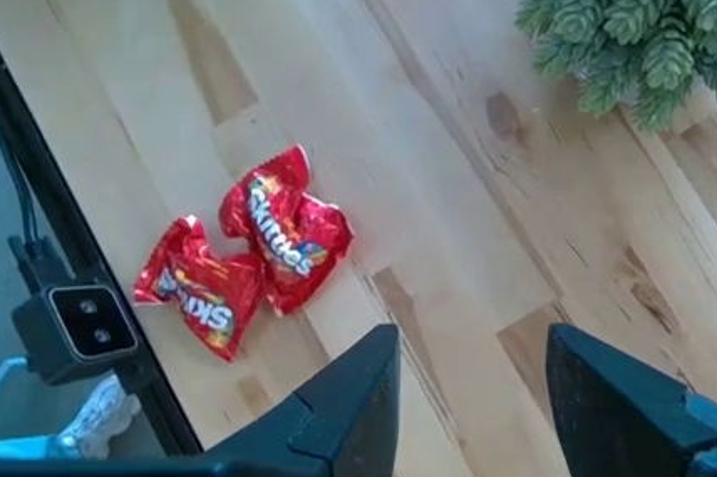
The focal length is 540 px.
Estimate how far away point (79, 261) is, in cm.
33.4
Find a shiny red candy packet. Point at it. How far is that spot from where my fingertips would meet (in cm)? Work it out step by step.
Where the fingertips would meet: pixel (483, 344), depth: about 10.9 cm
Shiny red candy packet: pixel (211, 285), depth: about 29.9 cm
Forward = object depth - fingertip depth = 29.9 - 10.9 = 19.0 cm
Right of the fingertips: about -13.2 cm
Down from the fingertips: about 0.0 cm
Straight-line distance = sqrt(forward^2 + right^2 + down^2) = sqrt(19.0^2 + (-13.2)^2 + 0.0^2) = 23.1 cm
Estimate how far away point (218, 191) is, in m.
0.325
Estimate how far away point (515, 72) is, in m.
0.307
